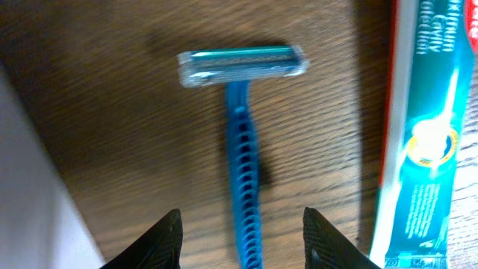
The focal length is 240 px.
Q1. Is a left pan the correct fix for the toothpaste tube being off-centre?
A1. no

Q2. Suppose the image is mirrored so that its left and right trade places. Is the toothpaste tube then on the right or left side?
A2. left

